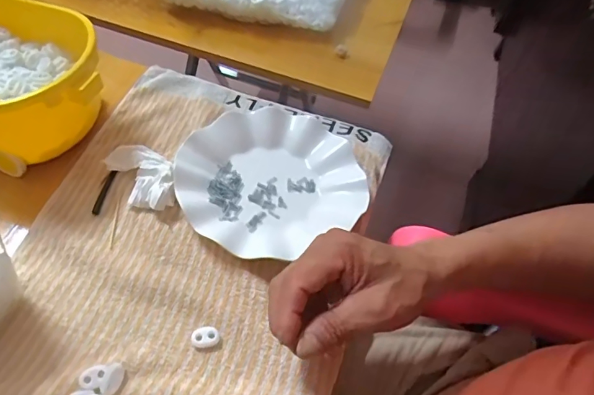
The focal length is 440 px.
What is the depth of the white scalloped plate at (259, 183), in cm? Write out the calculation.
Opposite edges: (173, 187), (369, 187)
Physical size ≈ 20.1 cm
Apparent size = 369 - 173 = 196 px
Distance = focal length * physical size / apparent size = 440 * 20.1 / 196 = 45.1 cm
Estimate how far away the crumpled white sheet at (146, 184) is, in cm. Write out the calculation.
Opposite edges: (104, 163), (172, 163)
Physical size ≈ 6.8 cm
Apparent size = 172 - 104 = 68 px
Distance = focal length * physical size / apparent size = 440 * 6.8 / 68 = 44.0 cm
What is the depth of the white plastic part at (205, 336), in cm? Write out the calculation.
Opposite edges: (190, 338), (220, 338)
Physical size ≈ 2.4 cm
Apparent size = 220 - 190 = 30 px
Distance = focal length * physical size / apparent size = 440 * 2.4 / 30 = 35.2 cm
